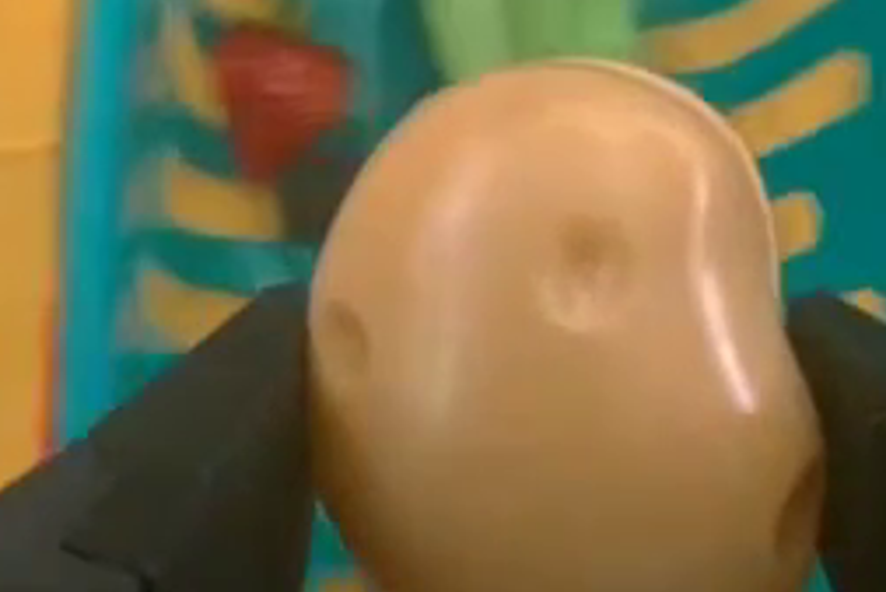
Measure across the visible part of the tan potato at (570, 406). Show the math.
Real size ~ 4.0 cm
Endpoints: (315, 464), (794, 357)
Apparent size = sqrt((794 - 315)**2 + (464 - 357)**2) = 491 px
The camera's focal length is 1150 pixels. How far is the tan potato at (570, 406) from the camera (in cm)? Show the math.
Depth = focal length * real size / apparent size = 1150 * 4.0 / 491 = 9.4 cm
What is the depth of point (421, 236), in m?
0.09
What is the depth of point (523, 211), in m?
0.09
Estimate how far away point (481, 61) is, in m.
0.26
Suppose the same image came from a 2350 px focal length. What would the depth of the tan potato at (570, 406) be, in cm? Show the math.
Depth = focal length * real size / apparent size = 2350 * 4.0 / 491 = 19.1 cm
